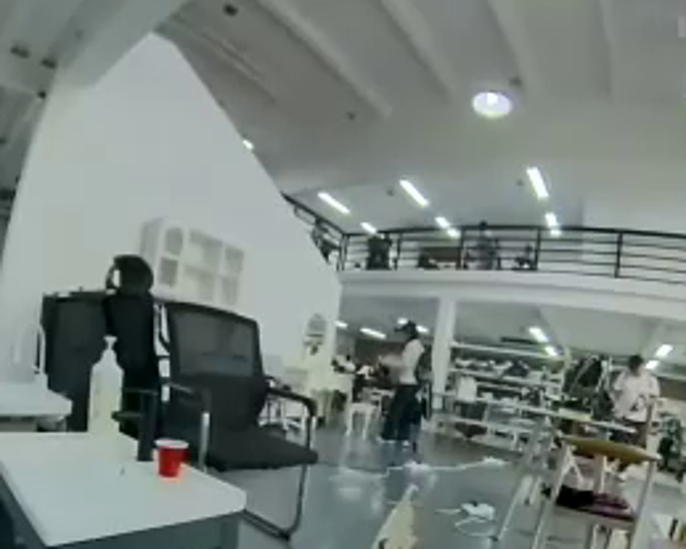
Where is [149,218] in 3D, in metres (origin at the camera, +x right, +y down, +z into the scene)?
(-1.600, -0.527, 3.384)

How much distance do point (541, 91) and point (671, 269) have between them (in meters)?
3.236

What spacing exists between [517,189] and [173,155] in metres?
5.613

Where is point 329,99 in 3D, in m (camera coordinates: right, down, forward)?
(-0.249, -3.061, 7.289)

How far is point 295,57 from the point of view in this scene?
650.6 centimetres

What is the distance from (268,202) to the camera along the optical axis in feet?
14.938

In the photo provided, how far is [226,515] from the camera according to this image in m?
0.701

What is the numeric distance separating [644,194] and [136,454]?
6.695 metres

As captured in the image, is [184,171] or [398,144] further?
[398,144]

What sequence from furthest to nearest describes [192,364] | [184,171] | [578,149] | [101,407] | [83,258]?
[578,149]
[184,171]
[83,258]
[192,364]
[101,407]

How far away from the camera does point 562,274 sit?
5.160 m

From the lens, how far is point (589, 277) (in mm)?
4910

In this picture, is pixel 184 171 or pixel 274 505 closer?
pixel 274 505

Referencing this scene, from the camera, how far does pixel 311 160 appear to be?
8398mm

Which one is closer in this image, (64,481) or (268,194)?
(64,481)

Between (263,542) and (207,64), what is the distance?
282.10 inches

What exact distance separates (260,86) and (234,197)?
382.8 centimetres

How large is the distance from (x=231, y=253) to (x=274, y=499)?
2.645 metres

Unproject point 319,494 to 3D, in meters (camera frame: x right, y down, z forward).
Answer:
(-0.168, 1.313, 2.176)

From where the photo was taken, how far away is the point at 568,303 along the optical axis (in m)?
5.031

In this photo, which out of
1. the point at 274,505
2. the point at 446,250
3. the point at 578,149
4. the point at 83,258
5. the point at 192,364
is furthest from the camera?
the point at 446,250

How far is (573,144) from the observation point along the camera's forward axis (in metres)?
5.873

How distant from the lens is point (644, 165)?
209.67 inches
